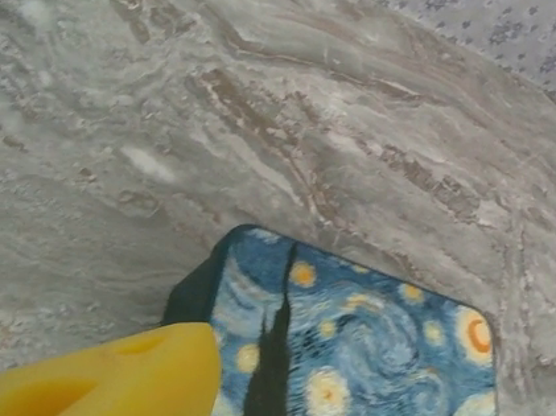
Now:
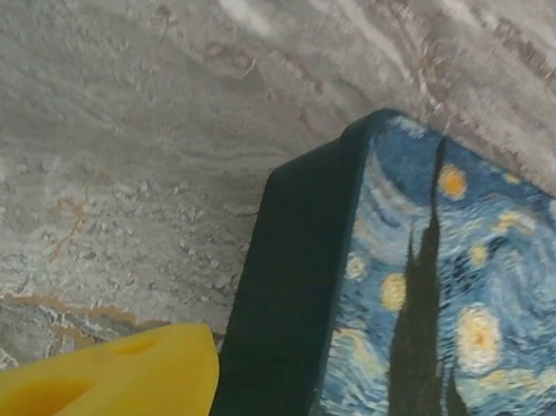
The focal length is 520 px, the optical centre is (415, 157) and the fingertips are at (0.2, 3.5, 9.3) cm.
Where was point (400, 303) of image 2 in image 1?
[254, 366]
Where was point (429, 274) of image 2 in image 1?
[281, 344]
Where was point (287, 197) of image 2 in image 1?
[180, 302]
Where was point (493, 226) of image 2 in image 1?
[341, 306]
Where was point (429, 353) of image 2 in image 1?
[279, 406]
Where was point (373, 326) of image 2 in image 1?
[228, 384]
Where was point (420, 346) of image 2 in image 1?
[271, 400]
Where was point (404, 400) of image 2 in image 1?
out of view
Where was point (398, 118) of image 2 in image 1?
[255, 229]
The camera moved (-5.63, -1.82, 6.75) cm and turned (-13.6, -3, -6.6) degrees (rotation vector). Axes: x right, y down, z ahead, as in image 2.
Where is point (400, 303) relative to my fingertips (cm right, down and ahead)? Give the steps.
Match in image 1: (254, 366)
Lens distortion: small
Without the rotation = (254, 366) rotated by (13.6, 3, 6.6) degrees = (277, 215)
Disparity in x = 277 - 400 = -123 px
Pixels from centre = 277 - 415 = -138 px
Depth = (focal length * move right - pixels from centre * move ahead) / disparity = (520 * (-5.63) - (-138) * 6.75) / (-123) = (-2927.6 - (-931.5)) / (-123) = -1996.1 / (-123) = 16.2 cm
Right of the camera = (x - centre x) * depth / focal length = (400 - 415) * 16.2 / 520 = -0.5 cm
Down from the camera = (y - centre y) * depth / focal length = (303 - 157) * 16.2 / 520 = 4.5 cm
From the fingertips = (right, down, depth) - fingertips = (-0.5, 4.5, 16.2) - (0.2, 3.5, 9.3) = (-0.7, 1.0, 6.9) cm
Would the fingertips close on that exact spot? no
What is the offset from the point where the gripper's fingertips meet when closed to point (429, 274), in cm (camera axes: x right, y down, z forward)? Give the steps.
Match in image 1: (281, 344)
Lens distortion: small
Without the rotation = (281, 344) rotated by (13.6, 3, 6.6) degrees = (303, 198)
Disparity in x = 303 - 429 = -126 px
Pixels from centre = 303 - 415 = -112 px
Depth = (focal length * move right - pixels from centre * move ahead) / disparity = (520 * (-5.63) - (-112) * 6.75) / (-126) = (-2927.6 - (-756)) / (-126) = -2171.6 / (-126) = 17.2 cm
Right of the camera = (x - centre x) * depth / focal length = (429 - 415) * 17.2 / 520 = 0.5 cm
Down from the camera = (y - centre y) * depth / focal length = (274 - 157) * 17.2 / 520 = 3.9 cm
From the fingertips = (right, down, depth) - fingertips = (0.5, 3.9, 17.2) - (0.2, 3.5, 9.3) = (0.3, 0.4, 7.9) cm
Would the fingertips close on that exact spot? no
